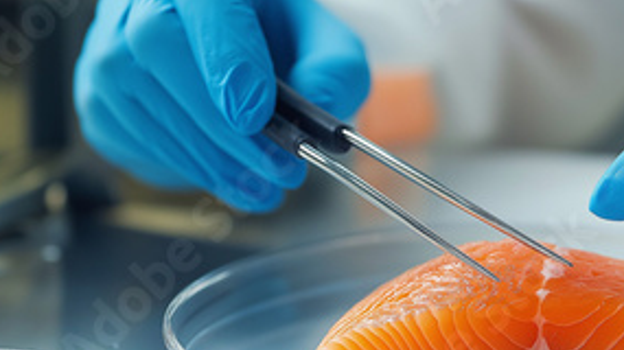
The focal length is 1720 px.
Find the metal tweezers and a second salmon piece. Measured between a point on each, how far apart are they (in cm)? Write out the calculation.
Metal tweezers: pixel (342, 138), depth ≈ 46.0 cm
Second salmon piece: pixel (552, 333), depth ≈ 44.0 cm
Difference in the image plane ≈ 7.6 cm
Depth difference = 46.0 − 44.0 = 2.0 cm
Total distance = √(difference in the image plane² + depth difference²) = √(7.6² + 2.0²) = 7.9 cm
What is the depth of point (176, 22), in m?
0.51
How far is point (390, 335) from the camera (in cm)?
44.1
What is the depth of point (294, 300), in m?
0.51
